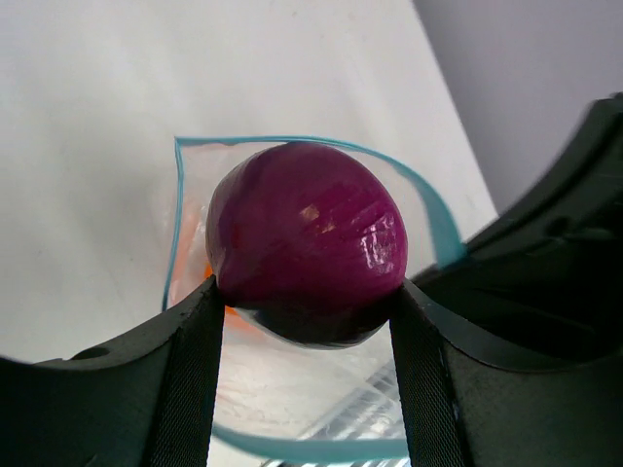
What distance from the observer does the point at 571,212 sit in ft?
0.460

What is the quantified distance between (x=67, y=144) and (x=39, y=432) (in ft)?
1.162

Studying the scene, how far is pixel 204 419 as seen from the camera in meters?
0.111

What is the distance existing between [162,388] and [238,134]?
38.6 centimetres

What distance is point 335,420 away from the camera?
1.416ft

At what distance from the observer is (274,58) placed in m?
0.483

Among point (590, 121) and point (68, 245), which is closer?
point (590, 121)

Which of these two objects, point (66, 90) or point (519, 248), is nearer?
point (519, 248)

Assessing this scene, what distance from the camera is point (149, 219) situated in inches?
14.20

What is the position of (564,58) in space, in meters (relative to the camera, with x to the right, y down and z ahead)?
(0.394, -0.281, 0.596)

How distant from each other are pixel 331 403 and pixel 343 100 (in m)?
0.398

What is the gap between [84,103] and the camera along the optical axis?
34.8cm

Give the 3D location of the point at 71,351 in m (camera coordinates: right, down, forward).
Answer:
(-0.198, 0.094, 0.306)

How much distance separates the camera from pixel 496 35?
0.655 meters

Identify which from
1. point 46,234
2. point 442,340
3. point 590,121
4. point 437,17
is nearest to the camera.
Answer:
point 442,340

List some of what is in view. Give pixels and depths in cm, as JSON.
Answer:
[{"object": "glossy deep-purple round toy onion", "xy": [307, 238], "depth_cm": 11.0}]

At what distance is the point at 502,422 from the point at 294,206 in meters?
0.073

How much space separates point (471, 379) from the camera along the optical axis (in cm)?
7.2
